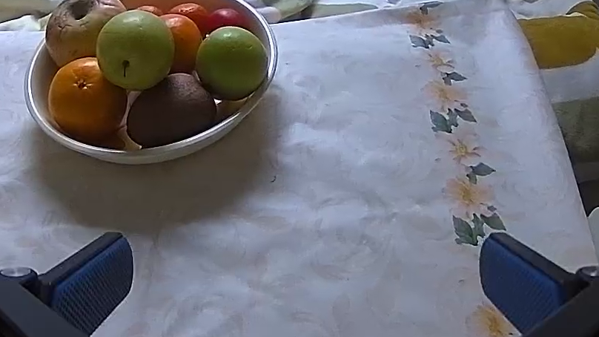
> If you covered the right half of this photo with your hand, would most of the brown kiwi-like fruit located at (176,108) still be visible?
yes
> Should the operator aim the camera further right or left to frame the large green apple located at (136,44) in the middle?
left
